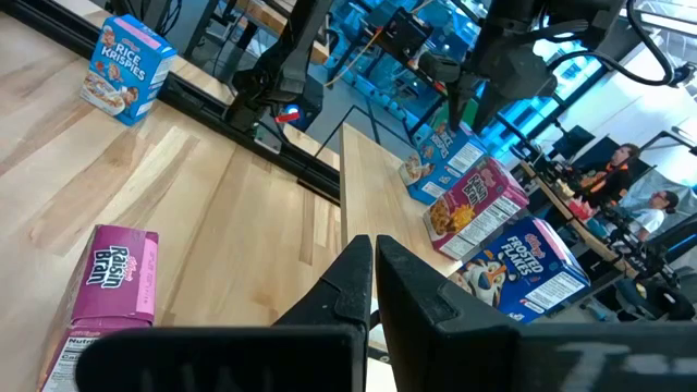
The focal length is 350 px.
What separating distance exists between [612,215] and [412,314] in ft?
12.807

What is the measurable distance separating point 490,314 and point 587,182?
415.1 centimetres

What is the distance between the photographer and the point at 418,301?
66 mm

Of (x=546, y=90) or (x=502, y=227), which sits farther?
(x=502, y=227)

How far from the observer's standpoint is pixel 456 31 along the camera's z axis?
11.978 ft

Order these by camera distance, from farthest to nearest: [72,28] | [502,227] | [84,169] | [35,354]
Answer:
[72,28] > [502,227] > [84,169] > [35,354]

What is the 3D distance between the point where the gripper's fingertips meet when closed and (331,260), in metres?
0.456

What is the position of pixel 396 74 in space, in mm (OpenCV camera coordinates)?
(566, -1302, 3894)

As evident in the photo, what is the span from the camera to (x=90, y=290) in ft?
0.650

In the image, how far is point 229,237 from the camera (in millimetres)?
459

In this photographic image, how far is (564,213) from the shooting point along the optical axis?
3.239m

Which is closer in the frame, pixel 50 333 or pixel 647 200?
pixel 50 333

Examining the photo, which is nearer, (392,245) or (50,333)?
(392,245)

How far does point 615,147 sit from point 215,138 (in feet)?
13.726

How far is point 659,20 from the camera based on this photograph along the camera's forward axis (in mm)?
3573

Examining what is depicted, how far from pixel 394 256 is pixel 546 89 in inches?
16.96

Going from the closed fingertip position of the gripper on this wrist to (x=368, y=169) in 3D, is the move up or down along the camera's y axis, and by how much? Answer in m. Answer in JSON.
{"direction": "up", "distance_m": 0.052}

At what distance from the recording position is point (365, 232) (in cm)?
38.4

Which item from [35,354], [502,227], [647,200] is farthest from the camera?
[647,200]

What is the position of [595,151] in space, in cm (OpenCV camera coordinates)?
(258.9, -41.9, 362.2)

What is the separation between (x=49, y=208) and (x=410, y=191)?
444 mm

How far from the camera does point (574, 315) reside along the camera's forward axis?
3571 mm

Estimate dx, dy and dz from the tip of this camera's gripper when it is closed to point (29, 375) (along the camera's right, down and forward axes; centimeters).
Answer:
(-23.6, 11.2, 14.1)

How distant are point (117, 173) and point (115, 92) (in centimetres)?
12.0

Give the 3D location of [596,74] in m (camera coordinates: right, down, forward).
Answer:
(3.060, -1.437, 4.255)

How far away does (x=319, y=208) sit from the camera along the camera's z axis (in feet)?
2.109

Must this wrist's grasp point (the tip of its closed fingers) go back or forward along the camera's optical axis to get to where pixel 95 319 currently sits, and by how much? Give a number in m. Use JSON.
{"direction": "forward", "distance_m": 0.082}
